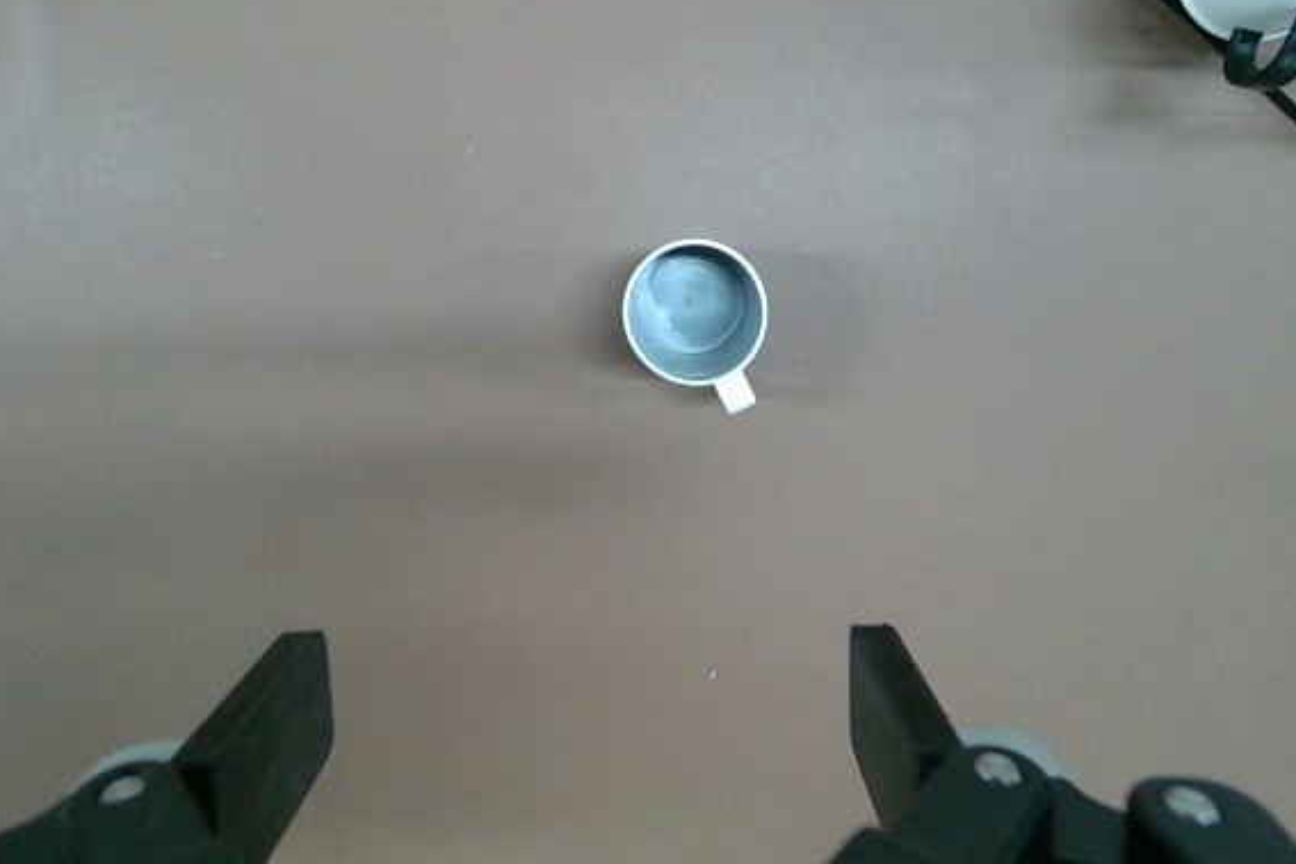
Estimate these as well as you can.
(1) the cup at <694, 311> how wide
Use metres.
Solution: 0.092 metres
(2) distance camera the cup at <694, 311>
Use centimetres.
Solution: 59.0 centimetres
